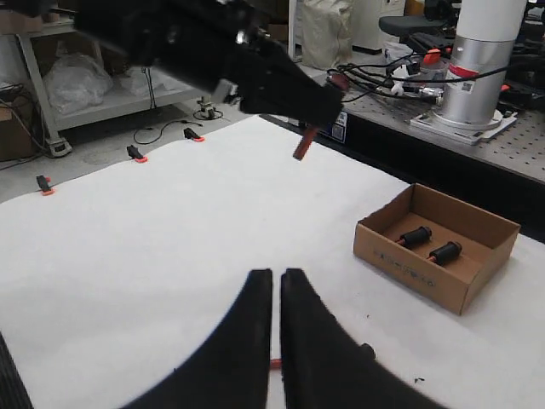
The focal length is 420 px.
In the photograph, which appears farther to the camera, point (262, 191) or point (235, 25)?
point (262, 191)

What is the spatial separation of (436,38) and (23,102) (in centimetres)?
201.5

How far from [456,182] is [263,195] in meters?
0.322

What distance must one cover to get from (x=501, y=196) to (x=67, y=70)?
221.2cm

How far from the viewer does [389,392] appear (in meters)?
0.064

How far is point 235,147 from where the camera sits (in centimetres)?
81.2

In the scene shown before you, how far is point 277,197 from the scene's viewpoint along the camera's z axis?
2.190 ft

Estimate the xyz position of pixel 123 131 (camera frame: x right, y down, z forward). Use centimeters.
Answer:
(-86.6, -30.4, 236.3)

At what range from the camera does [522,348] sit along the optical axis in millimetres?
431

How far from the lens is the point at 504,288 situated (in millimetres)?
501

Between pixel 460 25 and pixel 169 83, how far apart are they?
77.15 inches

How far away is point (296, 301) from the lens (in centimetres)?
9.5

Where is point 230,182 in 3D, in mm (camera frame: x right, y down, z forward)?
(-79, -4, 706)

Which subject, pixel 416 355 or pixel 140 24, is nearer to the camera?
pixel 140 24

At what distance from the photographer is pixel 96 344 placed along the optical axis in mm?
440

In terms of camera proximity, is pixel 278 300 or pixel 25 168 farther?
pixel 25 168

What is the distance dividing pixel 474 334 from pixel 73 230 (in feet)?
1.757

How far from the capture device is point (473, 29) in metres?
0.661

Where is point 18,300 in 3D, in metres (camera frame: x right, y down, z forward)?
(-0.304, 0.135, 0.493)

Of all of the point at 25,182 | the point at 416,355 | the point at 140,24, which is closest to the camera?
the point at 140,24

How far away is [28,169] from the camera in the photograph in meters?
2.034

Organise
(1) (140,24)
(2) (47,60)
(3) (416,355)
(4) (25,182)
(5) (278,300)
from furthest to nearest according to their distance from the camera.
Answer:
(2) (47,60) → (4) (25,182) → (3) (416,355) → (1) (140,24) → (5) (278,300)

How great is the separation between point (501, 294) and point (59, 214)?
0.618m
